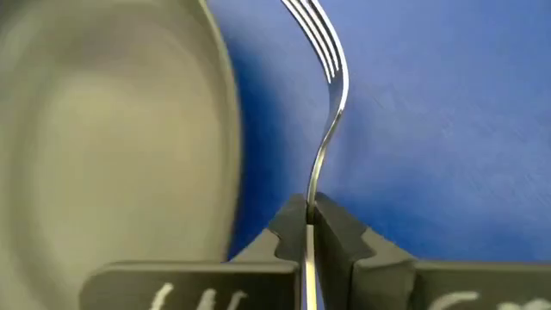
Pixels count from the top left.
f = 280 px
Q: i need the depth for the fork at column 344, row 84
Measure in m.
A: 0.123m
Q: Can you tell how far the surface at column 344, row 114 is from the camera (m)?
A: 0.132m
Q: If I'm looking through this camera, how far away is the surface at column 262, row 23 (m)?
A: 0.151m
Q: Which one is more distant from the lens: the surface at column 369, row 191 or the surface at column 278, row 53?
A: The surface at column 278, row 53
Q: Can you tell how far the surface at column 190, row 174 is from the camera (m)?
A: 0.143m
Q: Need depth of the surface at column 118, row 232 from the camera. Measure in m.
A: 0.157m
